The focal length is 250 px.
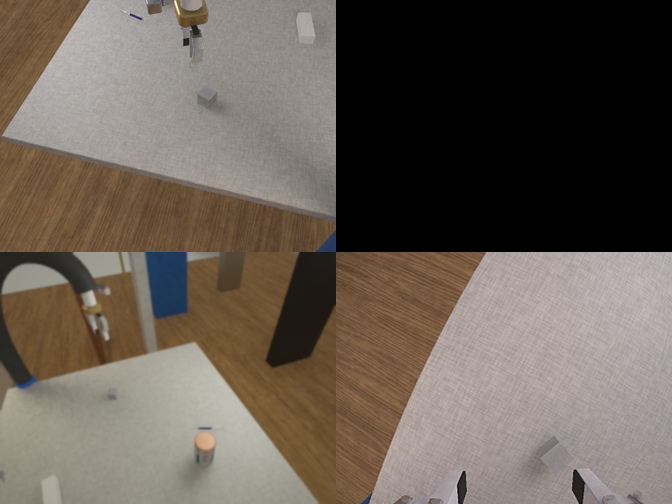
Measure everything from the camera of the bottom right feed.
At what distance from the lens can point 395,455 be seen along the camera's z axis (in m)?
0.413

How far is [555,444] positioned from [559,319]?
0.203 m

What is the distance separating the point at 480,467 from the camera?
416 mm

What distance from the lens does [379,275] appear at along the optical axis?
1167mm

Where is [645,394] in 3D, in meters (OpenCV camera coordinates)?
(0.259, 0.031, 0.414)

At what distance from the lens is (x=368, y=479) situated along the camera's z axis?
47.60 inches

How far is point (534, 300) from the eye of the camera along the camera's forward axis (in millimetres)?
406

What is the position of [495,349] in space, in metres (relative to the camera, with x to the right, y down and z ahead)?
(-0.014, -0.046, 0.408)

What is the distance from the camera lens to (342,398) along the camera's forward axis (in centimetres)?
119.0

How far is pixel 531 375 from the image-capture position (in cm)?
41.0

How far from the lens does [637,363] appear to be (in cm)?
41.2

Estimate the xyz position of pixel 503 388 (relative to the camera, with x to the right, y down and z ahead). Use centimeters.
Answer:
(-0.1, 1.7, 41.1)

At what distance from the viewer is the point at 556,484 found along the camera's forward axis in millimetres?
419
